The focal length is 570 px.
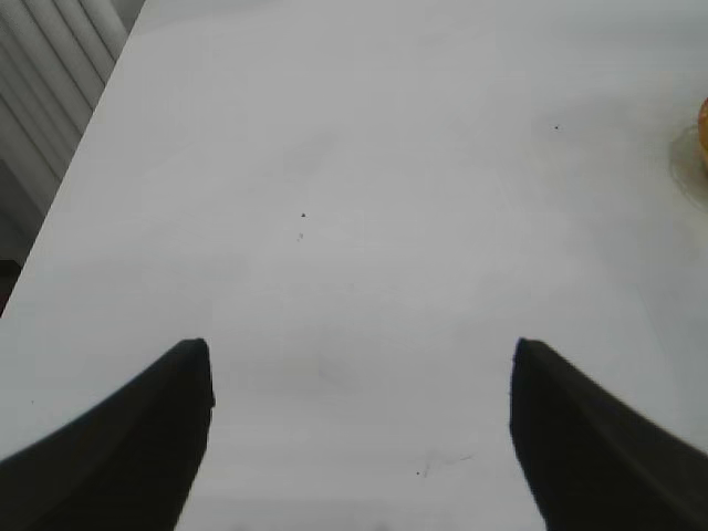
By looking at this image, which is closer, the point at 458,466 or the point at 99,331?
the point at 458,466

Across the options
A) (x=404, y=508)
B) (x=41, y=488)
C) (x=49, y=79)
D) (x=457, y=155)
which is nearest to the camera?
(x=41, y=488)

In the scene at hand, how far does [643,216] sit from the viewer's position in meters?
0.424

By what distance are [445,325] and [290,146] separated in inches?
8.14

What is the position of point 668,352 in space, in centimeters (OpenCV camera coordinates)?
(19.2, 6.4, 36.0)

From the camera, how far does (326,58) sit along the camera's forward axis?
0.548 metres

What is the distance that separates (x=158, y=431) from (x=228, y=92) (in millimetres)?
472

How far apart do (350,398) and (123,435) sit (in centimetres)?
28.2

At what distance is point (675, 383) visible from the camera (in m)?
0.348

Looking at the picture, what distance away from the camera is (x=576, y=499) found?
9.2cm

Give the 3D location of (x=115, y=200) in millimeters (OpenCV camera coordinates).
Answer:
(-195, -40, 456)

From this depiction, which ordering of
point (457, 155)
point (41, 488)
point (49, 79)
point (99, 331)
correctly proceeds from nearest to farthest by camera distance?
point (41, 488)
point (99, 331)
point (457, 155)
point (49, 79)

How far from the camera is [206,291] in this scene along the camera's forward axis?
405 mm

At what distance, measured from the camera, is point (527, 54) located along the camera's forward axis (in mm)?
538

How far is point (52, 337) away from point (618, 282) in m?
0.386

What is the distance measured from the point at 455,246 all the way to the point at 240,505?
0.221 metres

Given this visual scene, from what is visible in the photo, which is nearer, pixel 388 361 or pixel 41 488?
pixel 41 488

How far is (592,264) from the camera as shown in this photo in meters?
0.402

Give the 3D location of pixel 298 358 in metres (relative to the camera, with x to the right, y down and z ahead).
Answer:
(-0.041, 0.071, 0.372)

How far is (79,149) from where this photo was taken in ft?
1.610

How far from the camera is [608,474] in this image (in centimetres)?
8.1

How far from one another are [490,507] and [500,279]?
0.149m

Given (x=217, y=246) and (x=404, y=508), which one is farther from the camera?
(x=217, y=246)
